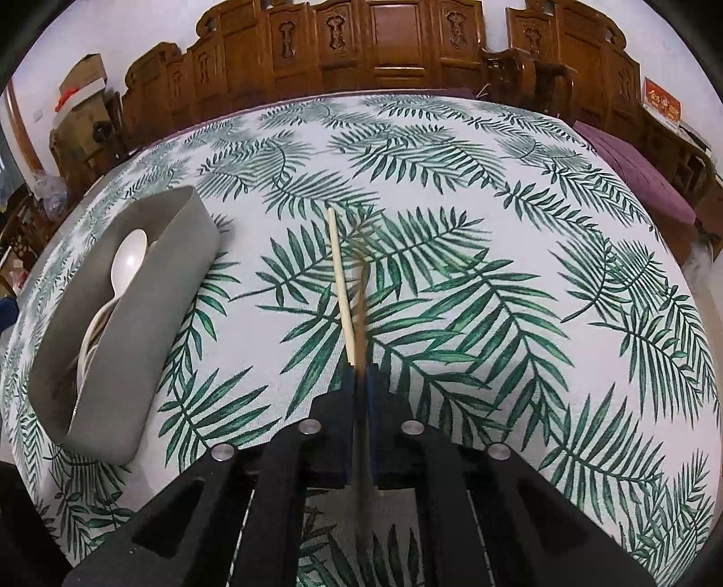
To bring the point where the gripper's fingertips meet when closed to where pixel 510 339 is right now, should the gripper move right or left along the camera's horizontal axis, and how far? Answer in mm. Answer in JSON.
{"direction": "right", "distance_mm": 82}

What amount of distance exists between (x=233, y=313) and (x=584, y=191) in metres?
0.36

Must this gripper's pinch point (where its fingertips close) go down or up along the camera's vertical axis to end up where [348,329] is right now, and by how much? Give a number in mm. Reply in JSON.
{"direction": "up", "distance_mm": 23}

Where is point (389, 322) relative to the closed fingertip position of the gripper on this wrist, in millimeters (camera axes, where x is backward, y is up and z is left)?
(-22, 27, -15)

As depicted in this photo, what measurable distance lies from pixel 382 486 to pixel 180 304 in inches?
6.69

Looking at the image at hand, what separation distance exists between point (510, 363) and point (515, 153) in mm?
269

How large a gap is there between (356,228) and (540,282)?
135 mm

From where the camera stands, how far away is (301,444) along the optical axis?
7.1cm

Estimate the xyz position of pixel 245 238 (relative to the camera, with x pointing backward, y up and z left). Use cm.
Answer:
(-20.8, 5.4, 9.3)

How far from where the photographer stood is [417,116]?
0.34m

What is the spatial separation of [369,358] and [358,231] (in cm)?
9.8

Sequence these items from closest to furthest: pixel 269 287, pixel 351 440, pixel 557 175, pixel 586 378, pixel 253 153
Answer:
pixel 351 440 < pixel 586 378 < pixel 269 287 < pixel 557 175 < pixel 253 153

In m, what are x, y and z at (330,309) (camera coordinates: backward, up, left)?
(-0.160, -0.002, 0.017)

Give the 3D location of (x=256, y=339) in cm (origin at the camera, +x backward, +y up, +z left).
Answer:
(-15.4, -2.0, 6.0)

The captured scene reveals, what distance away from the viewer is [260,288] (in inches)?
6.88

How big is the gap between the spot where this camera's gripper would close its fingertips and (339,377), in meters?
0.01

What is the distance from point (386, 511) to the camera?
9.7 cm

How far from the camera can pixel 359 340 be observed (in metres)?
0.14

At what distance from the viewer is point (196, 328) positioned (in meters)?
0.16

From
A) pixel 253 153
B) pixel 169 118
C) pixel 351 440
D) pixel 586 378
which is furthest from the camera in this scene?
pixel 169 118

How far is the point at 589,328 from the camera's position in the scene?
130mm

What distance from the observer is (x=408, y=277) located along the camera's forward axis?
167 millimetres

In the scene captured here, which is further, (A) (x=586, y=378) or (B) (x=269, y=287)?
(B) (x=269, y=287)

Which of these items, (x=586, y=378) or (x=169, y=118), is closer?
(x=586, y=378)

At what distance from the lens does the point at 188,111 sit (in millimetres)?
1021

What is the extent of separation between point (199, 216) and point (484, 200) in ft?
0.74

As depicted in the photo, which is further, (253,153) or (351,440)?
(253,153)
